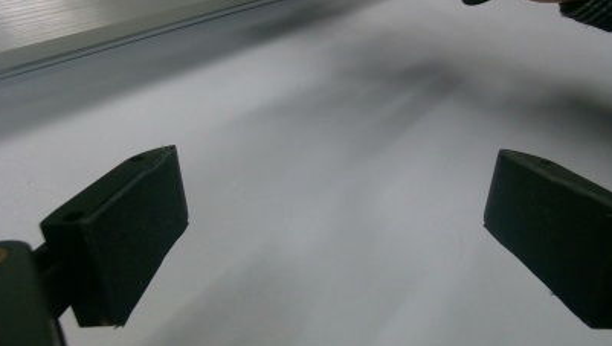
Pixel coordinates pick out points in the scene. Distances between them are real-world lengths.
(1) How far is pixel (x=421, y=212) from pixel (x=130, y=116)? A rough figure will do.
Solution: Roughly 160mm.
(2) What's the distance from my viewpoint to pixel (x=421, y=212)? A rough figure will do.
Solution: Approximately 167mm.
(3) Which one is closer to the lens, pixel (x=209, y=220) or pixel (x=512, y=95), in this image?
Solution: Going with pixel (x=209, y=220).
